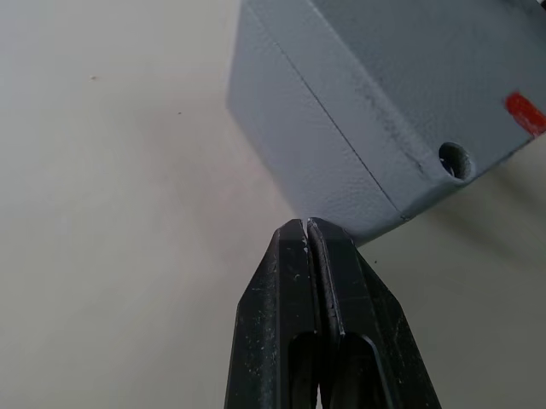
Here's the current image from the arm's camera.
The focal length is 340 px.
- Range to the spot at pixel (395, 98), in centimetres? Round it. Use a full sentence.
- Relative to the camera, the spot at pixel (395, 98) sits at a depth of 7 cm.
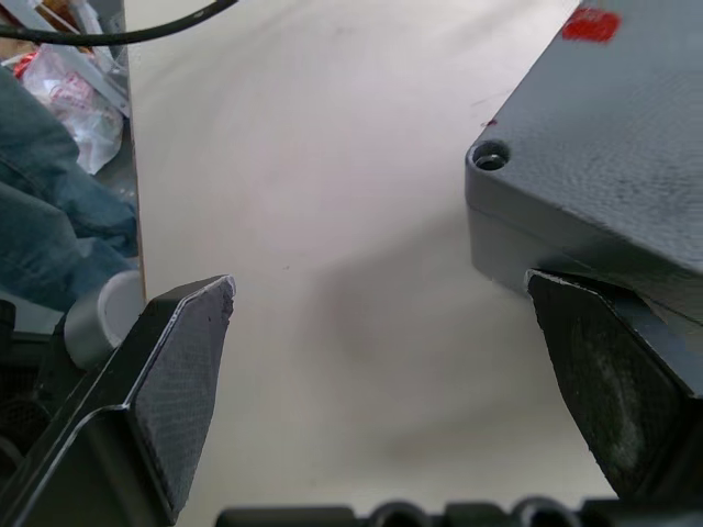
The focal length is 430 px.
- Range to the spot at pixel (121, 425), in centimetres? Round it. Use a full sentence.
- Relative to the camera, the spot at pixel (121, 425) sits at a depth of 6 cm.
